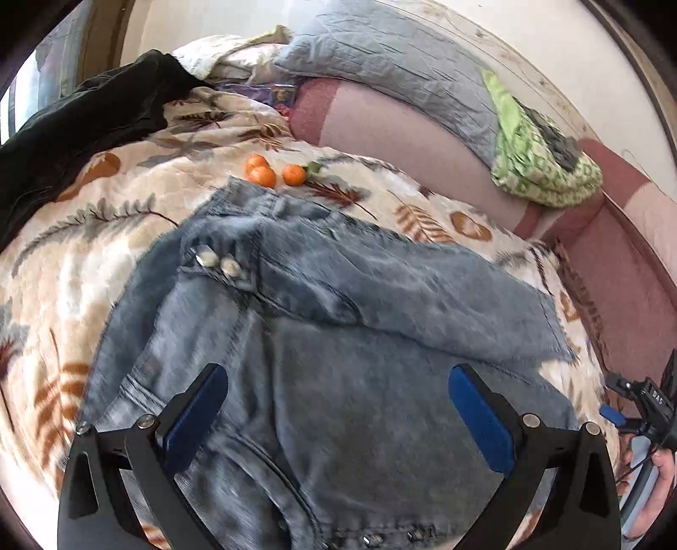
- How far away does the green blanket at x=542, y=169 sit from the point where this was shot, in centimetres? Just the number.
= 43
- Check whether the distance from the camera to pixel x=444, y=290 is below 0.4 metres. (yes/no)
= Yes.
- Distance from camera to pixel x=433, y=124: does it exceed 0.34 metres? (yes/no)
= Yes.
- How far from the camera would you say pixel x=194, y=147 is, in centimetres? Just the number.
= 33
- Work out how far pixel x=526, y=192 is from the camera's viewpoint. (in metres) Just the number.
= 0.52
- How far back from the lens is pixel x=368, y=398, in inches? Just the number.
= 7
